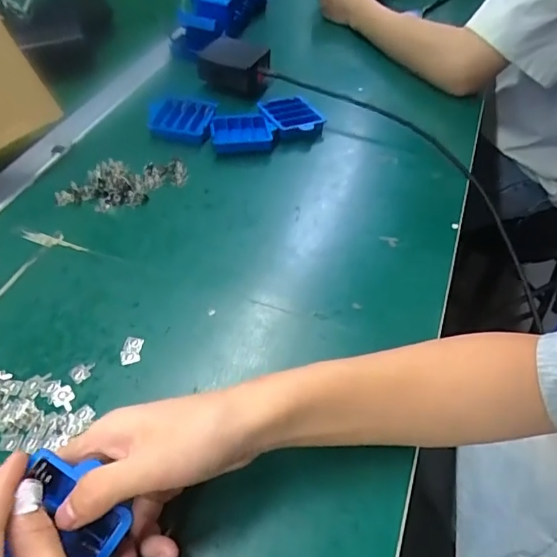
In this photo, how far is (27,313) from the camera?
1.418ft

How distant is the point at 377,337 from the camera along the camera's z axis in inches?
16.43

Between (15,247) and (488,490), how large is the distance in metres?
0.521

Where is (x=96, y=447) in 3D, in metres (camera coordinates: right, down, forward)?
(-0.103, 0.096, 0.276)

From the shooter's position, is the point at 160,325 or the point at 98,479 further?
the point at 160,325

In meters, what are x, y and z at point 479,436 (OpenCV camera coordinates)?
(0.136, 0.107, 0.332)

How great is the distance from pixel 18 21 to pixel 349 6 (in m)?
0.520

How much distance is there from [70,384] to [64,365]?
0.067 ft

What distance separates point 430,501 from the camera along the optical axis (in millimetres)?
518

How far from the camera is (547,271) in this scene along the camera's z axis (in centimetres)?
116.5

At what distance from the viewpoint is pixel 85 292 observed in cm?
44.4

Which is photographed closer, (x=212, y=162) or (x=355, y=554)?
(x=355, y=554)

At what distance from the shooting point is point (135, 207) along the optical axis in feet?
1.695

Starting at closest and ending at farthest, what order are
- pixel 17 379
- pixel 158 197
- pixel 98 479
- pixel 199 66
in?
pixel 98 479 < pixel 17 379 < pixel 158 197 < pixel 199 66

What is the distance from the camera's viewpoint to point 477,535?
46.6cm

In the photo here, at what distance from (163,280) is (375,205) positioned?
0.802 ft

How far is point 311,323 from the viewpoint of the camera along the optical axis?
423 millimetres

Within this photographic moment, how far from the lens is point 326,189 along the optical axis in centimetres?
54.9

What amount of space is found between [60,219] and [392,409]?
0.383 metres

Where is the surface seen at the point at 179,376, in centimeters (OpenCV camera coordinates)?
(-7.8, 7.7, 38.5)

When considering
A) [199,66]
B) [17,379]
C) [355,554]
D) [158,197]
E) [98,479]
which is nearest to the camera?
[98,479]

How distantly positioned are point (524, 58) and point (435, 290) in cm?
38.1
